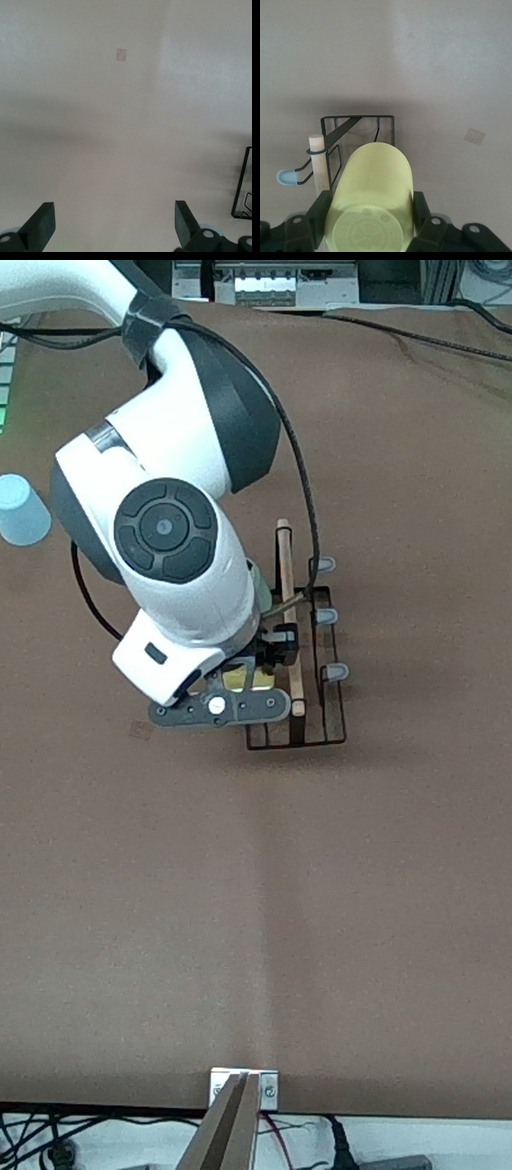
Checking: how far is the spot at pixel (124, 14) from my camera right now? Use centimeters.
49.8

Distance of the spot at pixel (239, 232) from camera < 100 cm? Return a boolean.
true

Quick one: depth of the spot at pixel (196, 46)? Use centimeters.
51.4

